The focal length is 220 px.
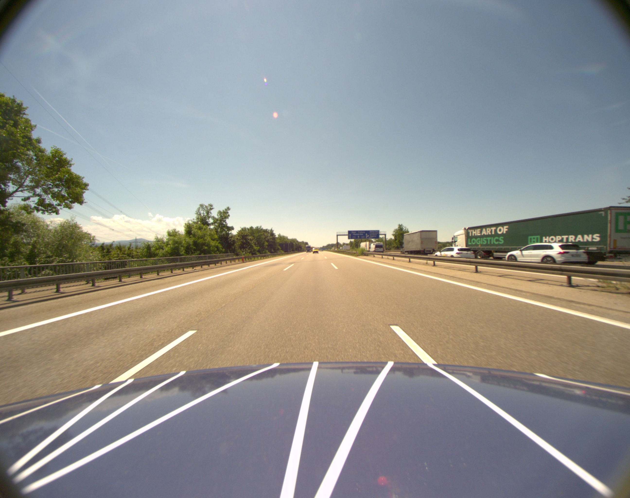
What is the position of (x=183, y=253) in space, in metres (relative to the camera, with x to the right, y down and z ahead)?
(-14.66, 0.19, 24.51)

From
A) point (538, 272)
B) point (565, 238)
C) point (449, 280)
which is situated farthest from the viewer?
point (565, 238)

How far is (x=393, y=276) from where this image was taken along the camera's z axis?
38.8 ft

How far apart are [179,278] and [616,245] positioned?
25.4m

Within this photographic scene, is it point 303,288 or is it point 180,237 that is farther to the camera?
point 180,237

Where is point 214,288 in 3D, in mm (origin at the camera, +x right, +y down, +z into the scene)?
(-4557, 1631, 9905)

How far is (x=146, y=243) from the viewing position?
2523 cm

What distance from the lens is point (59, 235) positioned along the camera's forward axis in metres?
17.3

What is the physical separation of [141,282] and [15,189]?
38.2 feet

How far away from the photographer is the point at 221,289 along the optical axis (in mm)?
9301

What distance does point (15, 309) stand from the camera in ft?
22.0

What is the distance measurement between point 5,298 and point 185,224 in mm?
21475

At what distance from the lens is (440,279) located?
1032 centimetres

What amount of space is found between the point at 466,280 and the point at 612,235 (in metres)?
13.8

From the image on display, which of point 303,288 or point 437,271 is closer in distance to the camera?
point 303,288

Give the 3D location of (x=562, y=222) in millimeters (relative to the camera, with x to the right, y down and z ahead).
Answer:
(19016, -2246, 17087)

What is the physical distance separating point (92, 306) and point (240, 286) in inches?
190

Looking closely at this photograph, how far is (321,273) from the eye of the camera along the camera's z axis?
46.9 feet

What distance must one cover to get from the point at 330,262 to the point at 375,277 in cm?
1271

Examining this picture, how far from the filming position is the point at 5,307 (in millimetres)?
6834

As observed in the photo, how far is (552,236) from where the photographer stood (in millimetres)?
17839

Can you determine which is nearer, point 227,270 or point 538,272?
point 538,272

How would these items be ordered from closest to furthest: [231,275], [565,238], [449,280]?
[449,280]
[231,275]
[565,238]
